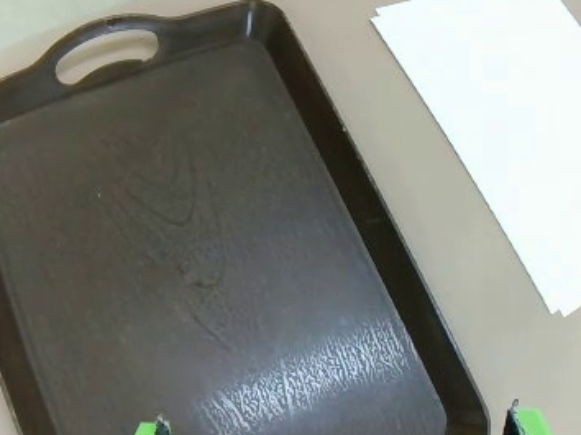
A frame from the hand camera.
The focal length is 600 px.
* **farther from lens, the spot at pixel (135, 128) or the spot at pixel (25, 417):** spot at pixel (135, 128)
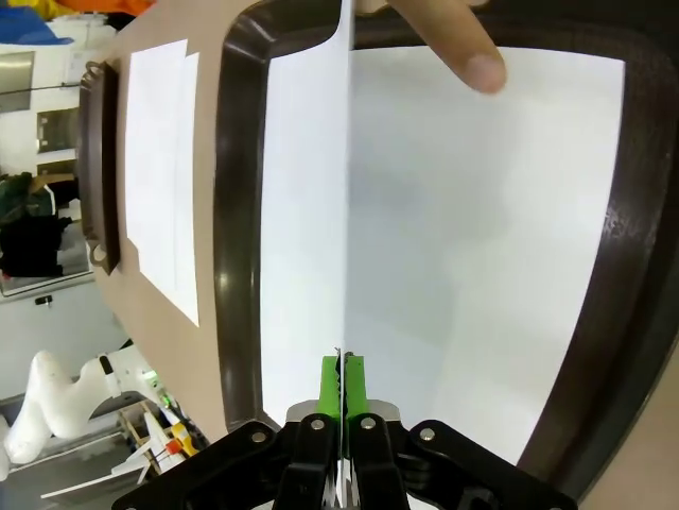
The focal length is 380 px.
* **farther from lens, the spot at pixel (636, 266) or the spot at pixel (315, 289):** spot at pixel (315, 289)
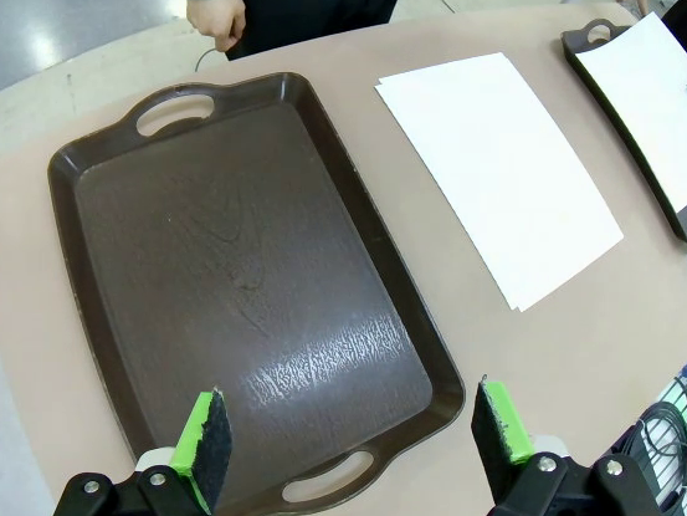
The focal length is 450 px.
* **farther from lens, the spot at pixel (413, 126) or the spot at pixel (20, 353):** spot at pixel (413, 126)
